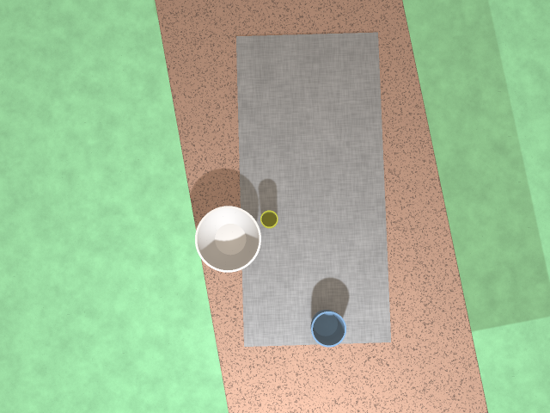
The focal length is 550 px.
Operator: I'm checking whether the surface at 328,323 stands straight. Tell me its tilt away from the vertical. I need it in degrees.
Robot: 90
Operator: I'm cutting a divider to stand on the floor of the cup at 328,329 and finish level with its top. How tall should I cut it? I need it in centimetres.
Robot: 7
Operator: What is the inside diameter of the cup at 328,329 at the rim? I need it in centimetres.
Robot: 7
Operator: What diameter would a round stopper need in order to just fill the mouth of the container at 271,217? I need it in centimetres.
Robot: 3
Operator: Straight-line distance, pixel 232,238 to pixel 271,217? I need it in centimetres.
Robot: 10
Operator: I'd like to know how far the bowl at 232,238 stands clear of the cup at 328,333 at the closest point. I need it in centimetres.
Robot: 17
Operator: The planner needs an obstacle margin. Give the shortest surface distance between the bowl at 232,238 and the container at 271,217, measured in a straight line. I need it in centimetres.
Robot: 1
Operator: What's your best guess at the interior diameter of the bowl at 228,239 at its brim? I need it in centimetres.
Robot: 13
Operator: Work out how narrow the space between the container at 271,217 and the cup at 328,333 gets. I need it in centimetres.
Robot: 20
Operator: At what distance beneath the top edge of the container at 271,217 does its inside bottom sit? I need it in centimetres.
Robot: 6
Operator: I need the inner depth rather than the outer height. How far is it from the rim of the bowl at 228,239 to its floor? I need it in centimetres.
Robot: 6
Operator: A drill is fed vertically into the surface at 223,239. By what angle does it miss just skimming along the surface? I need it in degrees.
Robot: 90
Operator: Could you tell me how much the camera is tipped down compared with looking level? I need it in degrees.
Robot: 86
